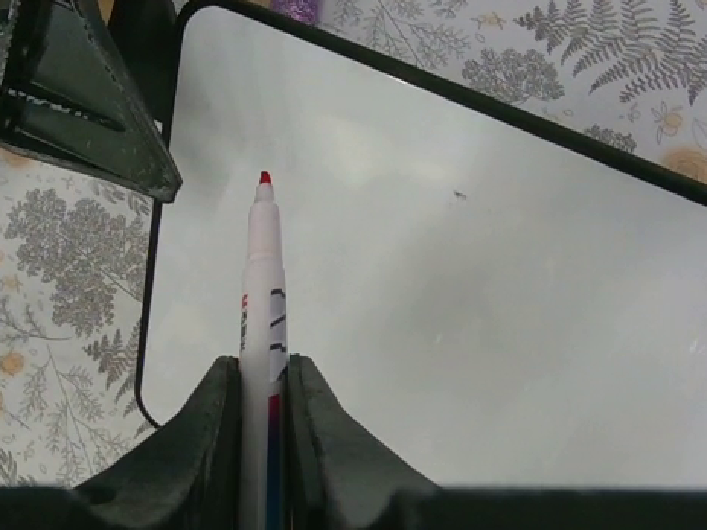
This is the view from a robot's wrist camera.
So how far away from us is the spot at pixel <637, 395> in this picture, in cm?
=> About 27.9cm
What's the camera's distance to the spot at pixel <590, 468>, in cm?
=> About 30.4cm
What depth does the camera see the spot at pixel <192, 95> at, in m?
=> About 0.316m
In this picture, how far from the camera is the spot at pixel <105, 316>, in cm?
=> About 49.7cm
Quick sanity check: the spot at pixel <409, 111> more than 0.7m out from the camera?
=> No
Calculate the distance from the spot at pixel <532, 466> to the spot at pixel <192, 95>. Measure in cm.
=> About 24.0cm
